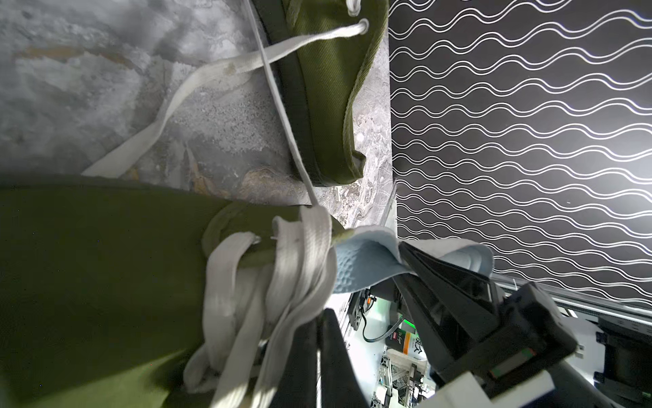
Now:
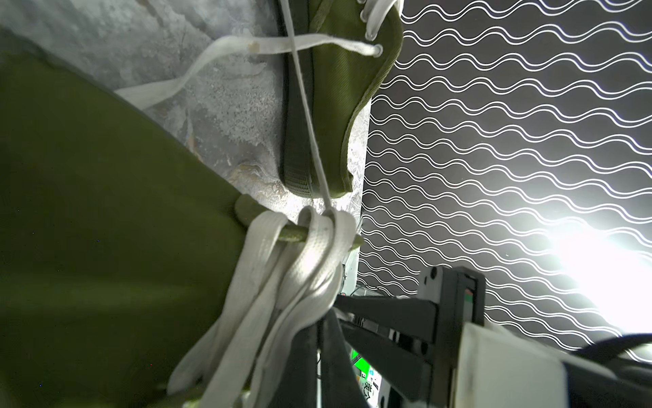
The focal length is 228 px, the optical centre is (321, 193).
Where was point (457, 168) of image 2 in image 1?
[498, 114]
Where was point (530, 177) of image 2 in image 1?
[596, 108]
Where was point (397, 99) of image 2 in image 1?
[419, 48]
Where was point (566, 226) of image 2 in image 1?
[650, 159]
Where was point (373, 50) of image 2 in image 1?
[358, 28]
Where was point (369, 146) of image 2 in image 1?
[393, 107]
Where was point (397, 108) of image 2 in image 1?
[420, 58]
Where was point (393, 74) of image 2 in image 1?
[411, 21]
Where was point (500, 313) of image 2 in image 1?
[562, 265]
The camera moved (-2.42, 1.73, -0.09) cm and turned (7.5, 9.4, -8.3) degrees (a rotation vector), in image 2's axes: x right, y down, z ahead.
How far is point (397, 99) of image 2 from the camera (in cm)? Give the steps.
Match in image 1: (419, 48)
Lens distortion: small, but non-square pixels can throw off triangulation
Depth ≈ 54.8 cm
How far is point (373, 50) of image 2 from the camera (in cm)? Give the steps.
Match in image 1: (358, 28)
Lens distortion: small, but non-square pixels can throw off triangulation
Depth ≈ 15.3 cm
